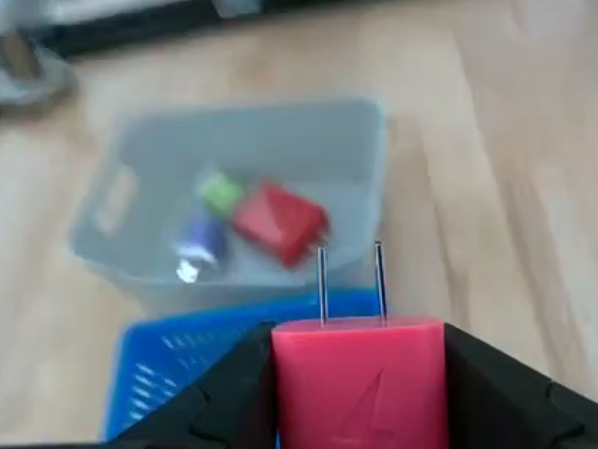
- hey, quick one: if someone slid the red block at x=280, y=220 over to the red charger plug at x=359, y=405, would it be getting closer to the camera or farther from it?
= closer
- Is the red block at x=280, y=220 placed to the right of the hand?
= no
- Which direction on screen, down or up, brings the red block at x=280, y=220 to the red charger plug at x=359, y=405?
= down
